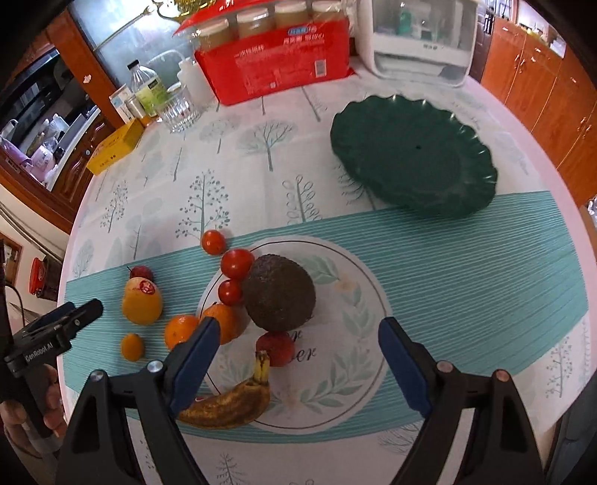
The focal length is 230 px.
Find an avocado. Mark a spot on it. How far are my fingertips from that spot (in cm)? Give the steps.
Where the fingertips would meet: at (301, 319), depth ≈ 12.9 cm
Avocado: at (278, 290), depth ≈ 17.7 cm
Ahead = object depth - fingertip depth = 17.7 - 12.9 = 4.8 cm
Right of the fingertips ≈ -1.7 cm
Down from the fingertips ≈ -1.0 cm
Total distance = sqrt(ahead^2 + right^2 + down^2) = sqrt(4.8^2 + (-1.7)^2 + (-1.0)^2) = 5.2 cm
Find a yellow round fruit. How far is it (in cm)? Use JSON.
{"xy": [141, 299], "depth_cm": 19.9}
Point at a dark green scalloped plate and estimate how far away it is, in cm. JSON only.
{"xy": [421, 160], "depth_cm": 24.8}
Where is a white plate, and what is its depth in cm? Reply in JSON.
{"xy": [336, 371], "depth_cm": 18.8}
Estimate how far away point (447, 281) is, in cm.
19.9
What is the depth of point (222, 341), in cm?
19.0
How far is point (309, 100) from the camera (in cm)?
34.3
